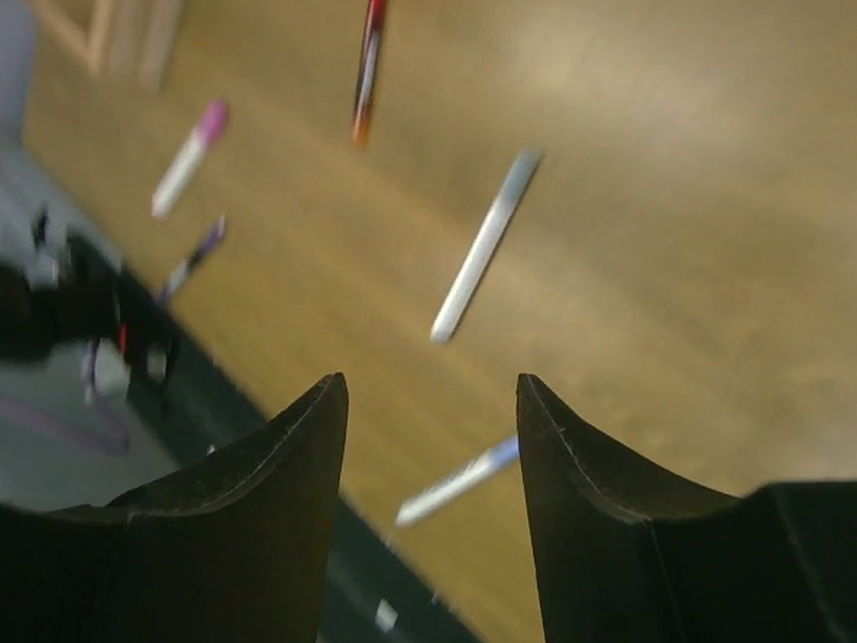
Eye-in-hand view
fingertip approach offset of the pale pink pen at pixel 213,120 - 13 inches.
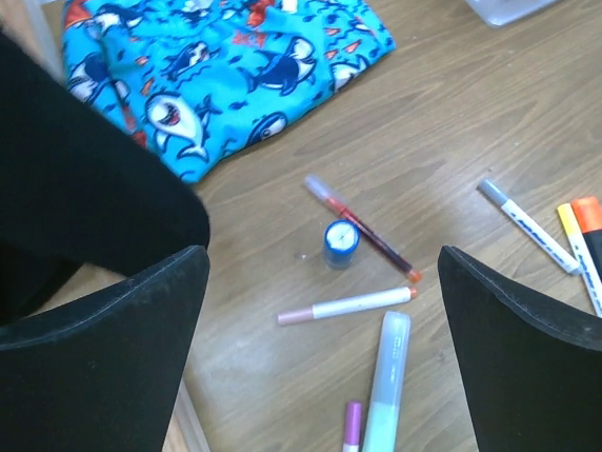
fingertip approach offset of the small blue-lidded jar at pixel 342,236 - 4 inches.
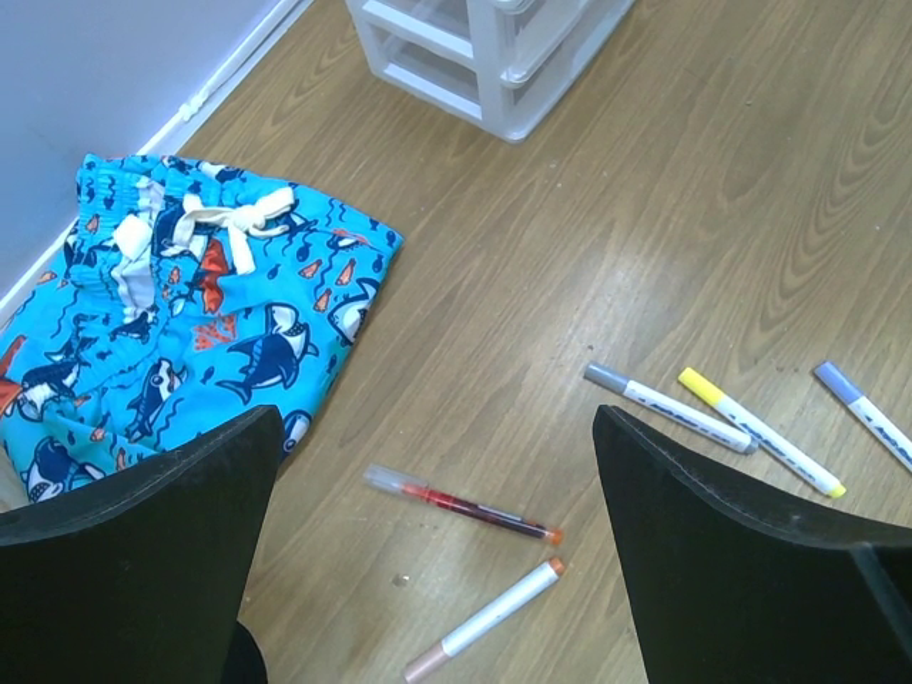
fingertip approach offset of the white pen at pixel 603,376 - 6 inches.
